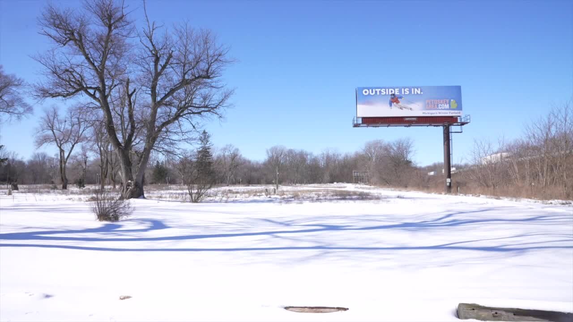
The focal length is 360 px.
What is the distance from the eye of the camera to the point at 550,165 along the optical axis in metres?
26.6

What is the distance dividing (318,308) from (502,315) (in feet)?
5.61

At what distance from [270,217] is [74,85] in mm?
15160

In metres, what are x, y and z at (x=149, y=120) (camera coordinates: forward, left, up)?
(21.52, 8.17, 2.42)

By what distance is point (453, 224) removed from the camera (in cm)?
1064

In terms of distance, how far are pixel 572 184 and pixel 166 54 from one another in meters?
26.7

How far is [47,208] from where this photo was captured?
15039mm

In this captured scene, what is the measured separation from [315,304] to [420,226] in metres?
7.18

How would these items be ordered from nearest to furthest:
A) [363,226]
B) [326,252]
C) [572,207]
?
[326,252]
[363,226]
[572,207]

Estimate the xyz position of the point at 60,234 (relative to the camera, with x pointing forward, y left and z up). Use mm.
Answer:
(8102, 5093, -1657)

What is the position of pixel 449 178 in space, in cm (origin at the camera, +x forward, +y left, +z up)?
(3516, -1589, -168)

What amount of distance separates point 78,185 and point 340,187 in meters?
41.0

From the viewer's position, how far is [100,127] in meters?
21.4

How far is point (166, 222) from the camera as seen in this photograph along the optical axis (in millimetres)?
10797

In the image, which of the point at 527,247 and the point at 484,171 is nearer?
the point at 527,247

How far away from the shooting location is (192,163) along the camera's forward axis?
21016mm

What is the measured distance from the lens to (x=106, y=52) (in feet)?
68.2

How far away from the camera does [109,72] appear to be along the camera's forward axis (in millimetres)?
20984

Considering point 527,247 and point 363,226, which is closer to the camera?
point 527,247

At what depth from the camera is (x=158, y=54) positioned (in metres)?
21.6

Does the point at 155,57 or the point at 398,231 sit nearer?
the point at 398,231

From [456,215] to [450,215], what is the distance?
0.22 m

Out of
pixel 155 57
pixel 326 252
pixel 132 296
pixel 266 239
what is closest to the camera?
pixel 132 296
